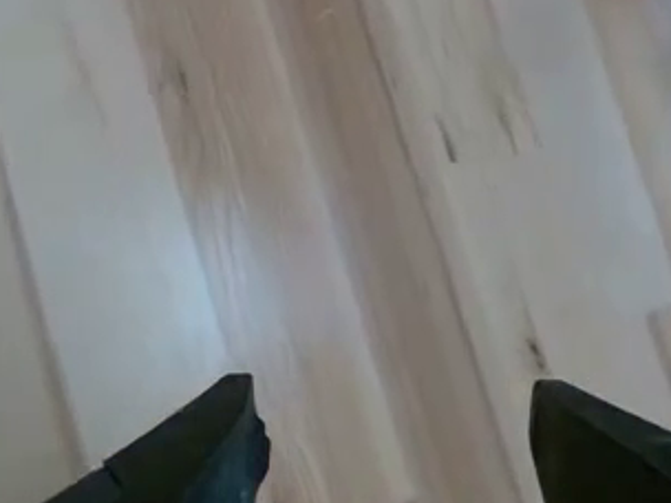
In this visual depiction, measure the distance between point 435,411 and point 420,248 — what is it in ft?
0.170

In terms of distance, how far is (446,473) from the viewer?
0.715 ft

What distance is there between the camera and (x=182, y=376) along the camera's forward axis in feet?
0.635

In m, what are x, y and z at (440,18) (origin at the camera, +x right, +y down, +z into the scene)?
(0.037, -0.081, 0.256)

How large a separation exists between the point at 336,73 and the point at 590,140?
0.103m

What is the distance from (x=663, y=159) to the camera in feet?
0.933

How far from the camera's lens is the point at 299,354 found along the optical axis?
0.208m

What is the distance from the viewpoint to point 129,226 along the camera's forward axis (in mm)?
198

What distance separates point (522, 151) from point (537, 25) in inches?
2.07

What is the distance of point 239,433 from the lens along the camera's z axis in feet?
0.289

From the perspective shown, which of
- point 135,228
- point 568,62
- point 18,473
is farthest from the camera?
point 568,62

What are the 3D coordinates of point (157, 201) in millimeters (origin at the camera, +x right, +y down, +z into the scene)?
(-50, -14, 202)

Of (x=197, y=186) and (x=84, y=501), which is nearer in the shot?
(x=84, y=501)

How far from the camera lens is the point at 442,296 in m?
0.231

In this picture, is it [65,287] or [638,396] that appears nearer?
[65,287]

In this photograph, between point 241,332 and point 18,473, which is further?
point 241,332

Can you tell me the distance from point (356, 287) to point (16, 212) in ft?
0.320

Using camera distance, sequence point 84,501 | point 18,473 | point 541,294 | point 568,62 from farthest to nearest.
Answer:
point 568,62 → point 541,294 → point 18,473 → point 84,501

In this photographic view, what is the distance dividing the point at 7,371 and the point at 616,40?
25.0 centimetres

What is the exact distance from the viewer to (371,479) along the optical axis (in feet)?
0.682

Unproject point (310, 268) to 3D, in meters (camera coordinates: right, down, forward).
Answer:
(-0.008, 0.005, 0.215)

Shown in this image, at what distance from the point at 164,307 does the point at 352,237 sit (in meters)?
0.062

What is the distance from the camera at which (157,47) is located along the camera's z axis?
8.37 inches
